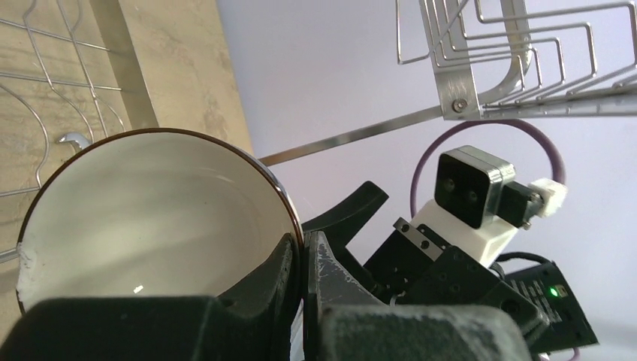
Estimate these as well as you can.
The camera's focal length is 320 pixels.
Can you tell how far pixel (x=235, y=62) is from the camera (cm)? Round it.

76 centimetres

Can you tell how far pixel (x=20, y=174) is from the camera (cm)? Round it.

26 centimetres

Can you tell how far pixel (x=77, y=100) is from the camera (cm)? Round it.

33 centimetres

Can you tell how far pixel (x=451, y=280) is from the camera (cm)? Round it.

18 centimetres

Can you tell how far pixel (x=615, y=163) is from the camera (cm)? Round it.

63 centimetres

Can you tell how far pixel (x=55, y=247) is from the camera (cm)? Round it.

13 centimetres

